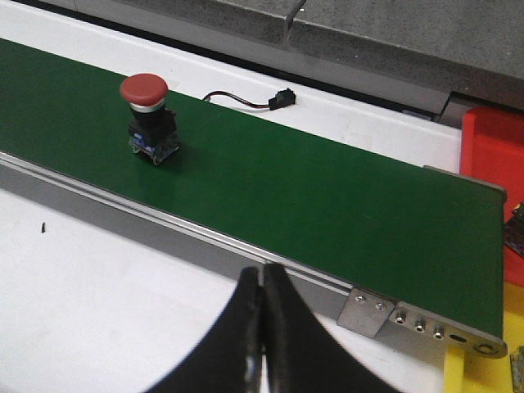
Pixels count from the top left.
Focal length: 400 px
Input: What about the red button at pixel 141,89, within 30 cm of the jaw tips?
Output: yep
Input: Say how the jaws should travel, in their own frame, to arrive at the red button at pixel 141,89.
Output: left by 9.8 cm, up by 3.1 cm and forward by 22.6 cm
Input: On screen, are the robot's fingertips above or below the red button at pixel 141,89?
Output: below
